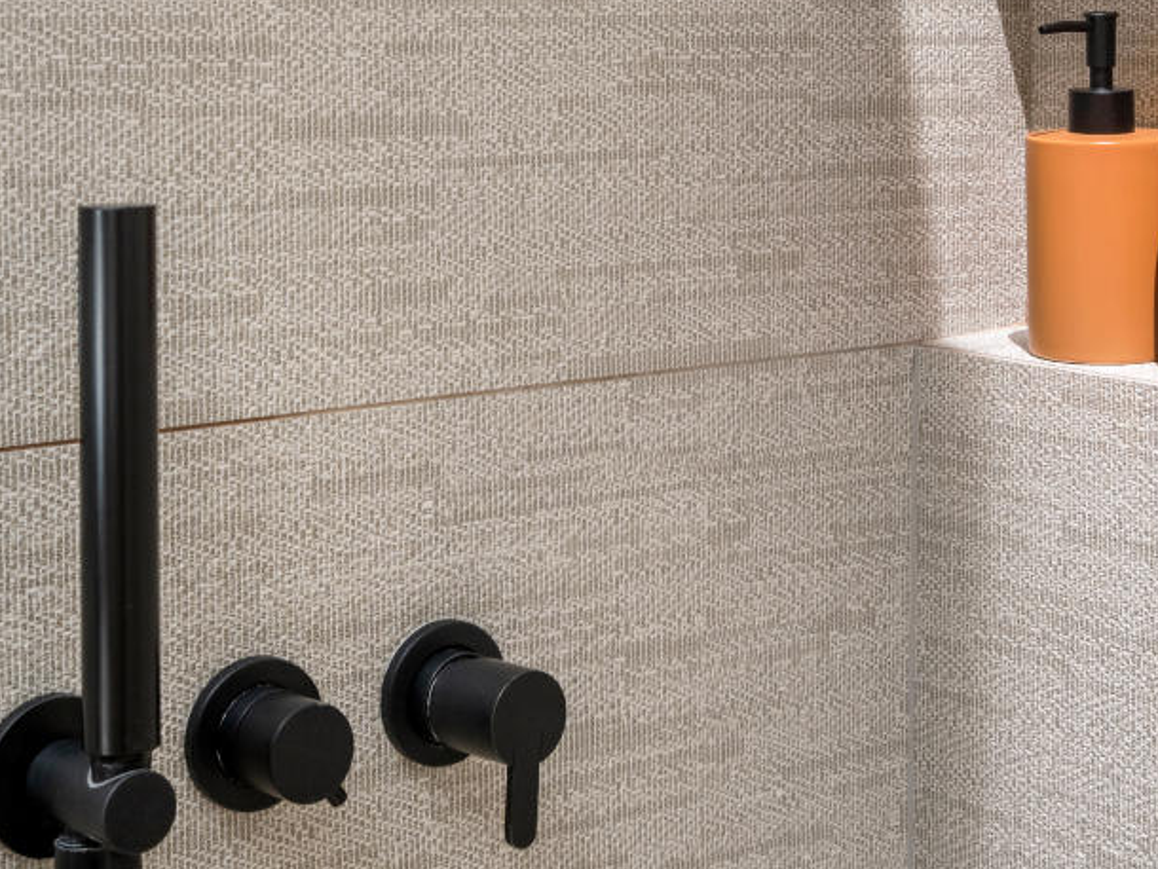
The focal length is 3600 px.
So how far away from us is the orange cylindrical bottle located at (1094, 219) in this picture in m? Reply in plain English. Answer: Roughly 1.67 m from the viewpoint.
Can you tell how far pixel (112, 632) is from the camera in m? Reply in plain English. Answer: 1.36 m from the camera.
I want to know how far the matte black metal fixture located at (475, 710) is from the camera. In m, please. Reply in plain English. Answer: 1.52 m from the camera.
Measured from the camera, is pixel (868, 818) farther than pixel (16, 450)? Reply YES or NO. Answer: YES
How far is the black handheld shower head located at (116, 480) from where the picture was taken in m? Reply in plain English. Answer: Roughly 1.37 m from the viewpoint.
